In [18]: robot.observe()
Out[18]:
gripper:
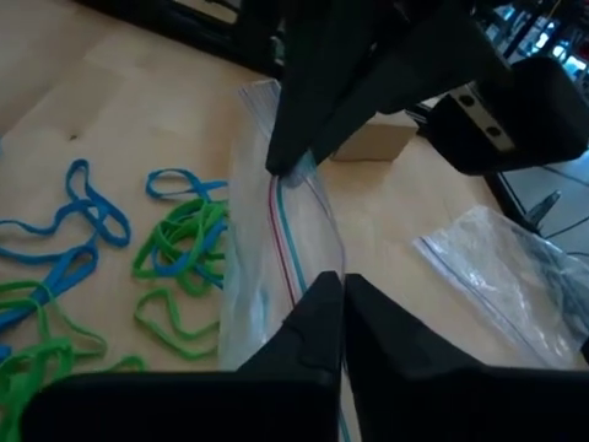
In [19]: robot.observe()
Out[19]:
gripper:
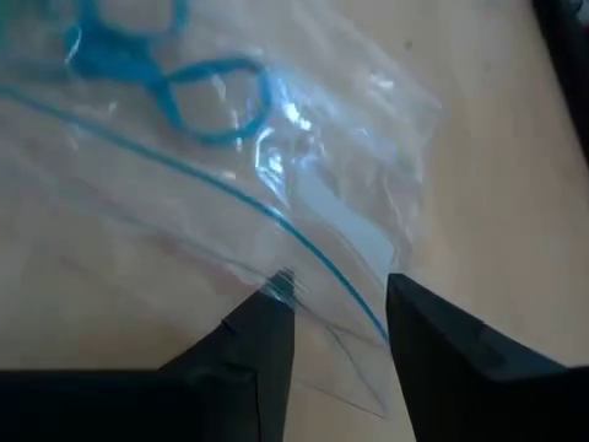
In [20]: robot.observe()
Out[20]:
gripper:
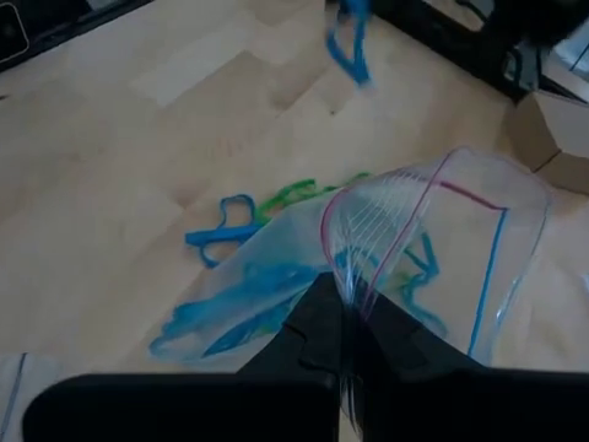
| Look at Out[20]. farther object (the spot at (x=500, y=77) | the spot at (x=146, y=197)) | the spot at (x=500, y=77) |
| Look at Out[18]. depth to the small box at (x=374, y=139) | 43.8cm |
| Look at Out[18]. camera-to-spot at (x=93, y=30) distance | 43.8cm |
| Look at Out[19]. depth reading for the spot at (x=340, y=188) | 16.7cm |
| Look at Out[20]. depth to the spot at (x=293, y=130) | 40.2cm |
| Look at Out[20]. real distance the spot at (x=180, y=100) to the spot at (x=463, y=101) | 36.4cm |
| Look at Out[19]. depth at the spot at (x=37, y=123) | 11.8cm |
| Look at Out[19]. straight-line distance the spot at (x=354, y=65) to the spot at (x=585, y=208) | 19.5cm |
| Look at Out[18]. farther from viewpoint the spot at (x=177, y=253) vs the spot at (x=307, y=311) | the spot at (x=177, y=253) |
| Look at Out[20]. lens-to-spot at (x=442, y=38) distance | 56.0cm |
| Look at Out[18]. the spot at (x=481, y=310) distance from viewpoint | 35.3cm |
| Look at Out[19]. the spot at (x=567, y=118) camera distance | 29.4cm |
